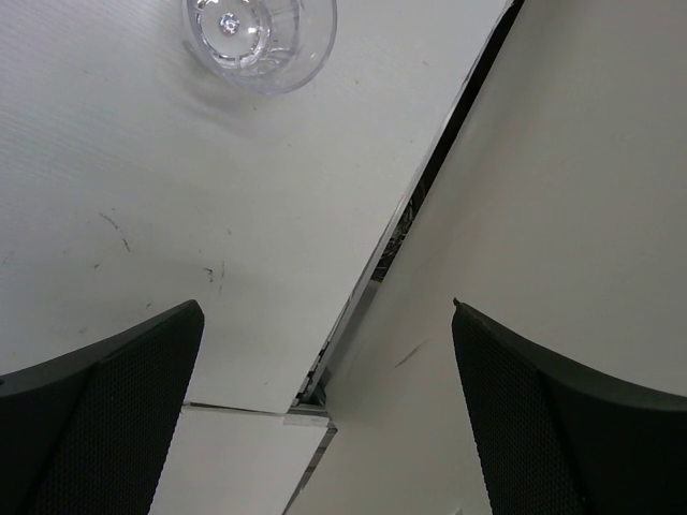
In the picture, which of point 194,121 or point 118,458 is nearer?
point 118,458

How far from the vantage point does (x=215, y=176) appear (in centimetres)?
33.2

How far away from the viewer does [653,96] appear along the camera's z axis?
1.072 feet

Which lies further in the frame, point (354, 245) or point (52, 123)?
point (354, 245)

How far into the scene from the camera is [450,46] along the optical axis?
0.388 m

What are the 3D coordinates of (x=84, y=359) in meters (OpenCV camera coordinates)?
(-0.056, 0.021, 0.090)

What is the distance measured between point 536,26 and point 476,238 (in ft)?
0.769

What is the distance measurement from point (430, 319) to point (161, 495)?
329 mm

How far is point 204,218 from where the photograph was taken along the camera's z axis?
0.340 meters

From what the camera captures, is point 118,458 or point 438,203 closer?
point 118,458

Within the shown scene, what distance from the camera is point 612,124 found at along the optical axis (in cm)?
34.7

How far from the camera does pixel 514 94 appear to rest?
1.430ft

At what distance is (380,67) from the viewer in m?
0.363

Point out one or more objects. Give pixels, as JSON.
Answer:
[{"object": "glass", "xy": [258, 38]}]

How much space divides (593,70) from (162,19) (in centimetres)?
35.8

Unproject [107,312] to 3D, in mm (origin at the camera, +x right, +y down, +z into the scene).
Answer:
(-187, 39, 331)

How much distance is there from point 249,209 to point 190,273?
0.072 m

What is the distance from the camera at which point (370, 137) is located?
385 mm
